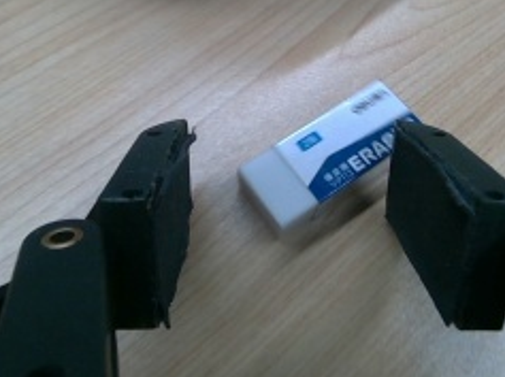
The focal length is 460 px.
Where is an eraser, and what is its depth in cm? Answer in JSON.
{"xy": [292, 177], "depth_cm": 10.2}
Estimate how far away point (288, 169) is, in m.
0.103
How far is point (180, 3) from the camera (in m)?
0.143
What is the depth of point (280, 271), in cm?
10.4
